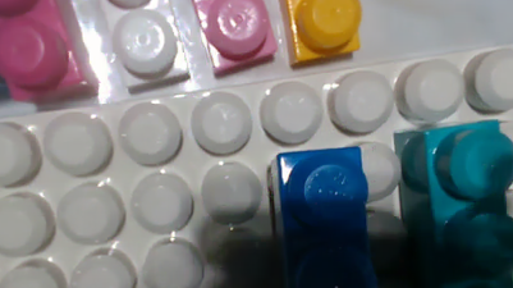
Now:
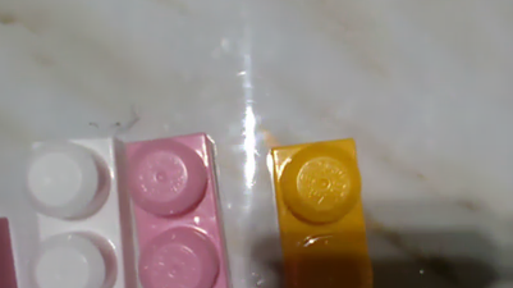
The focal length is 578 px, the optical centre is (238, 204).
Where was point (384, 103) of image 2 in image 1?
out of view
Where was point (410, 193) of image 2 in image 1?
out of view
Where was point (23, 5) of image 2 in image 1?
out of view
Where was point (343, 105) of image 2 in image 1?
out of view
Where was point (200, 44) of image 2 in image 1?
out of view
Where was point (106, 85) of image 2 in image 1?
out of view
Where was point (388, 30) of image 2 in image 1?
out of view
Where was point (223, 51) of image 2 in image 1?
out of view
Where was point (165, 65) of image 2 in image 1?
out of view
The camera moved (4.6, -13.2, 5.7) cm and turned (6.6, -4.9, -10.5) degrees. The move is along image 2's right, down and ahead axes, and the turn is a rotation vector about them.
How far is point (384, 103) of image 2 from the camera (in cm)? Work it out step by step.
In image 1: out of view, so can't triangulate
Depth by eye ~ 22.9 cm
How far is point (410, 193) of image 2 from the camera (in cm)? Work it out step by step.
In image 1: out of view, so can't triangulate
Depth by eye ~ 22.9 cm
